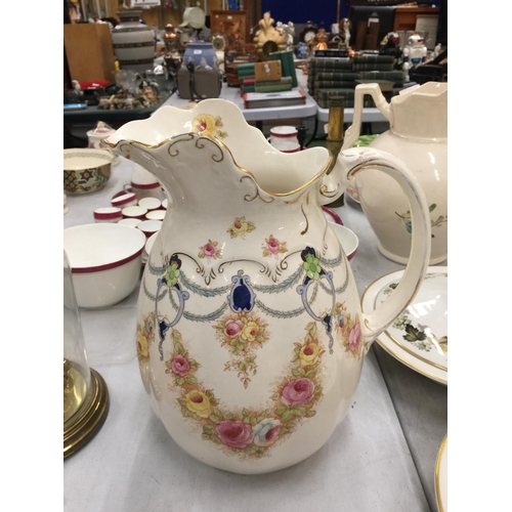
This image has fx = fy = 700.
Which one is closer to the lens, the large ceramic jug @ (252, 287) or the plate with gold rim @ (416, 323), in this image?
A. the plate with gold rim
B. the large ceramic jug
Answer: B. the large ceramic jug
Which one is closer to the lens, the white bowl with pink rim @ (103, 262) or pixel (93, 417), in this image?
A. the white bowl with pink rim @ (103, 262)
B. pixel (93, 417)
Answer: B. pixel (93, 417)
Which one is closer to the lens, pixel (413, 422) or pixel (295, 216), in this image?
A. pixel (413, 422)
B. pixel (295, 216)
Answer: B. pixel (295, 216)
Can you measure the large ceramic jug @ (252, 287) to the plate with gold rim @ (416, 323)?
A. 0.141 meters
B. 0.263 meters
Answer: B. 0.263 meters
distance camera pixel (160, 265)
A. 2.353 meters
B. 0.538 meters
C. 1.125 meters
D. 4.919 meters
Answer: B. 0.538 meters
